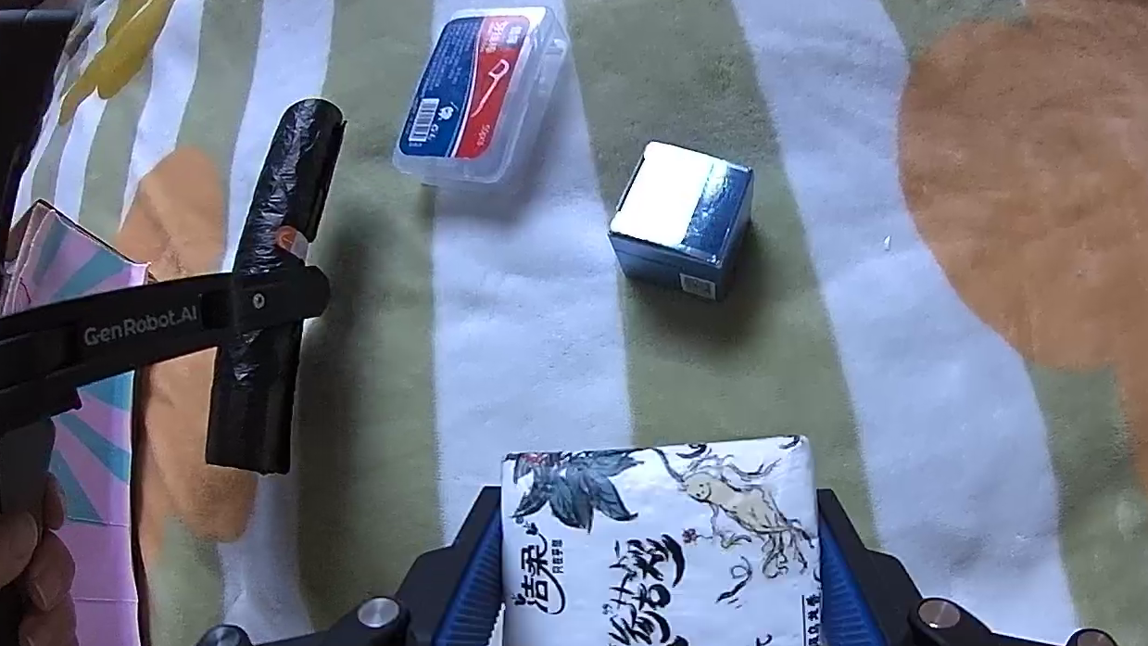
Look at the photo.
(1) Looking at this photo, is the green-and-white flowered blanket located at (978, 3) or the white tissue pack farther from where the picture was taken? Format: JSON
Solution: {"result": "green-and-white flowered blanket"}
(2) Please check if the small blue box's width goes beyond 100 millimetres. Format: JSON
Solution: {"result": false}
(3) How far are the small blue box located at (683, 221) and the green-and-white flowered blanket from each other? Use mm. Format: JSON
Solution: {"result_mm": 182}
